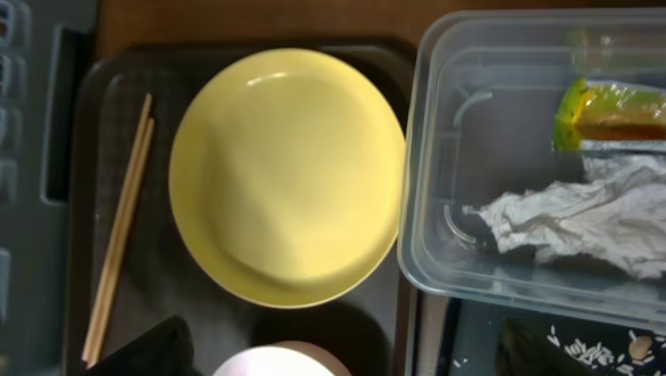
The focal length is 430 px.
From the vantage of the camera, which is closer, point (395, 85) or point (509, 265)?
point (509, 265)

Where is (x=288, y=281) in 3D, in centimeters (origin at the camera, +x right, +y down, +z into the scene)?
(-3.4, 7.1, 32.6)

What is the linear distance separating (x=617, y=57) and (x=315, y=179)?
0.203 meters

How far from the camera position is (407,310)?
303mm

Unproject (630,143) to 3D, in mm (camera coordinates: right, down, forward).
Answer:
(174, -26, 247)

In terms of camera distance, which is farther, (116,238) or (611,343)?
(116,238)

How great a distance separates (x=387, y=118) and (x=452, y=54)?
0.258 feet

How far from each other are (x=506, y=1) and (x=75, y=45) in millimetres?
350

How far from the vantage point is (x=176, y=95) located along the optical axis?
35.7 centimetres

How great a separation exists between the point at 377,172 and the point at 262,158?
9.2 centimetres

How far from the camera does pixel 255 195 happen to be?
0.337 meters

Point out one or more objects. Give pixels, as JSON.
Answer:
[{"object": "clear plastic tub", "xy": [516, 40]}]

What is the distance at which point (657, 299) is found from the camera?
0.230 m

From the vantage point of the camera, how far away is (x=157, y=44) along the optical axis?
0.369 meters

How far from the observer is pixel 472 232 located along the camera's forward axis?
11.21 inches

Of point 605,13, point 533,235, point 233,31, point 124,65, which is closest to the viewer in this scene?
point 605,13

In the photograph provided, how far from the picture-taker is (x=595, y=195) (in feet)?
0.817

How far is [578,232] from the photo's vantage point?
0.829ft
